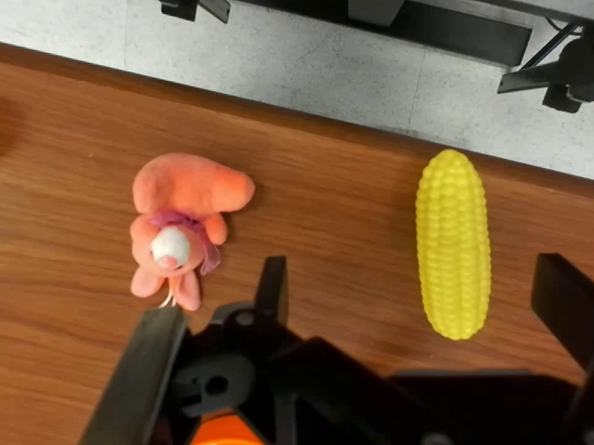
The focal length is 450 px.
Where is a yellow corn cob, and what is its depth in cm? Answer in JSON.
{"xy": [453, 247], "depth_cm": 20.0}
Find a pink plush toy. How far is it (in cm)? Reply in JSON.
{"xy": [182, 185], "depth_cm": 21.2}
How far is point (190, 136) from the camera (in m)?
0.237
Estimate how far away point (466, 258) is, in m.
0.200
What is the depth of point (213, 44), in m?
0.987
